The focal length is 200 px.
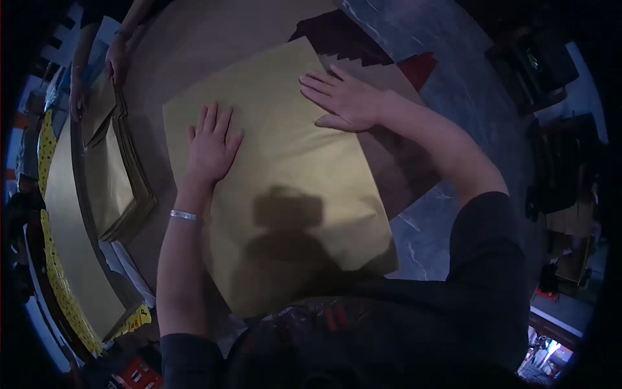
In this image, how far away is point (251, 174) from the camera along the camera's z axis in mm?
336

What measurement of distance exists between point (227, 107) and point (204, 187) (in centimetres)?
15.5

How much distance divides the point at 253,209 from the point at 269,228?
44 mm

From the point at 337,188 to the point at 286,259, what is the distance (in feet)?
0.516

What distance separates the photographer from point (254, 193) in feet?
1.099

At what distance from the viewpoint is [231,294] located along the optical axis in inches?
13.37

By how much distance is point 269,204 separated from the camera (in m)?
0.335

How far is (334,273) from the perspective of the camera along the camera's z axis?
0.355 meters

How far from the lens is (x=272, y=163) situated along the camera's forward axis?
33.3 cm

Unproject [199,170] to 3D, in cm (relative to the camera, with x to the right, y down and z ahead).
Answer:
(-18.0, -3.9, 28.4)

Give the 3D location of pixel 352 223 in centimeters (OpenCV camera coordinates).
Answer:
(7.2, 4.9, 33.7)

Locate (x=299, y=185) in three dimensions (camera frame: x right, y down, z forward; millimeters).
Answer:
(-19, -16, 334)

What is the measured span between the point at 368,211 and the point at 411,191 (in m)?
0.093

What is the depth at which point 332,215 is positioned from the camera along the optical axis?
33.9cm

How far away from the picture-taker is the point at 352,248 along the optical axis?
0.344 meters

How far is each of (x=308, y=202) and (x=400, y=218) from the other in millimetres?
691

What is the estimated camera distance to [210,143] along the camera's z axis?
29.9 centimetres

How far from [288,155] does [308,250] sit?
0.561 ft
